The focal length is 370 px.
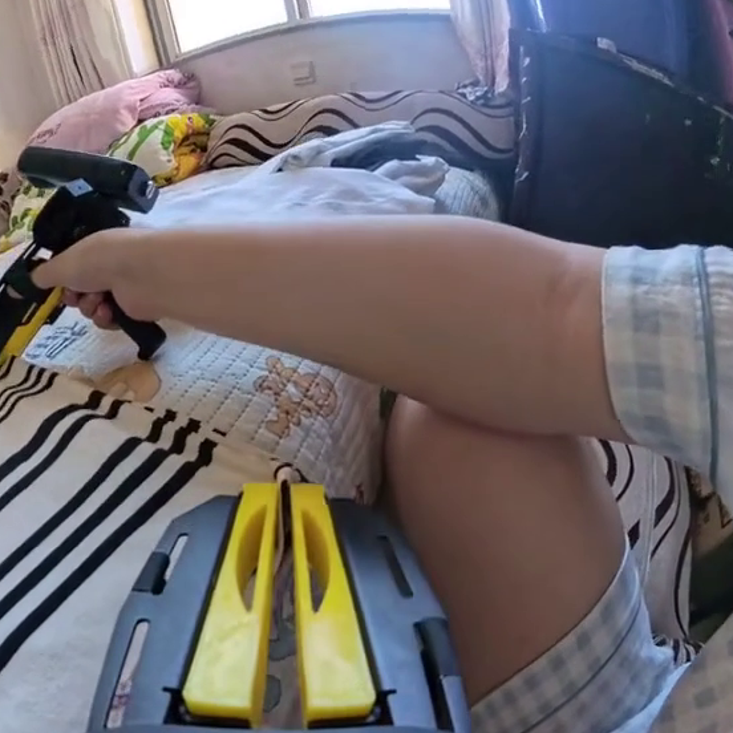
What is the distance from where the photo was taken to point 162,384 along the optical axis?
0.22 metres

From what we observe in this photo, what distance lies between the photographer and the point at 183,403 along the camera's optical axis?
20.7 cm

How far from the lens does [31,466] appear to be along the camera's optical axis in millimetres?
153

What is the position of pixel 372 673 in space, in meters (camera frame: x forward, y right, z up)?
(0.054, 0.004, -0.056)

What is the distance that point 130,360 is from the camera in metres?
0.24

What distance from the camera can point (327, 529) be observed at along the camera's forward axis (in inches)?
3.64

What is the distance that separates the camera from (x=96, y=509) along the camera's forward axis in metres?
0.14

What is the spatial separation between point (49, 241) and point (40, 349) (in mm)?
158

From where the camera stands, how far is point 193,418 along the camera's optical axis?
19.8 centimetres

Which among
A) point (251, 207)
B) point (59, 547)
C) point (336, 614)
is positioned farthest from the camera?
point (251, 207)

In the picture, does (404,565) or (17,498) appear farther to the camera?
(17,498)

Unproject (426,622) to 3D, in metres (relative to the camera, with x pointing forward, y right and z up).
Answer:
(0.067, 0.015, -0.053)

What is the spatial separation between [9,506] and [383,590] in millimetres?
204

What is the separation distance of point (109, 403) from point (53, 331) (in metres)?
0.22

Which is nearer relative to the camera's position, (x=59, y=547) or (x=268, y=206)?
(x=59, y=547)

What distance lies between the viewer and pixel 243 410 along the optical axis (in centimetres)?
20.8

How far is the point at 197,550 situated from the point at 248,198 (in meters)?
0.38

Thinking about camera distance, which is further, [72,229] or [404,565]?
[72,229]

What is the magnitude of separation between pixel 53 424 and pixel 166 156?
1254 millimetres

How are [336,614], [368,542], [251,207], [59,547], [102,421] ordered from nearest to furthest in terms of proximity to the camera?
[336,614], [368,542], [59,547], [102,421], [251,207]

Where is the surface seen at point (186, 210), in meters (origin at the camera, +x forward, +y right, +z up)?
(0.362, -0.179, 0.177)

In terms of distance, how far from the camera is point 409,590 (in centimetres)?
7.5

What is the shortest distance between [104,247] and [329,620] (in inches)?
9.05
